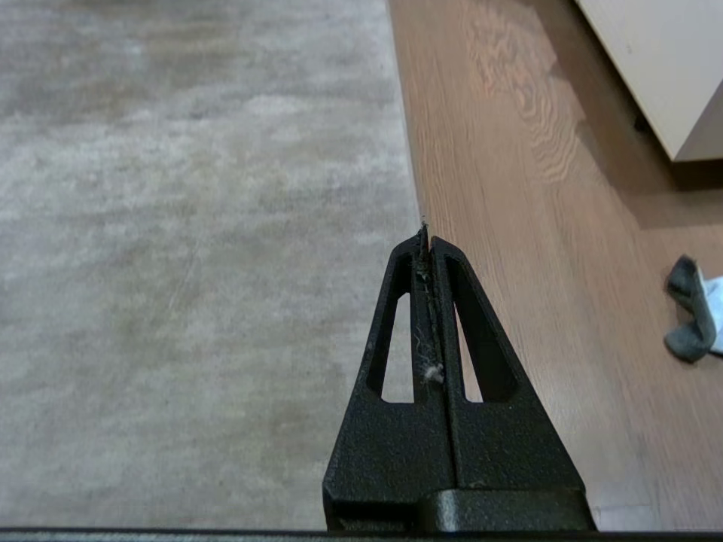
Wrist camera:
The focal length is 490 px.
Is the distance from the camera to point column 138, row 45 greater than the distance to point column 592, row 242? Yes or no?

yes

Is the distance from the camera to point column 214, row 363 greater than the distance to point column 660, row 185? Yes or no?

no

Is the distance from the camera to point column 285, row 213 greater than the distance to point column 313, row 473? Yes or no?

yes

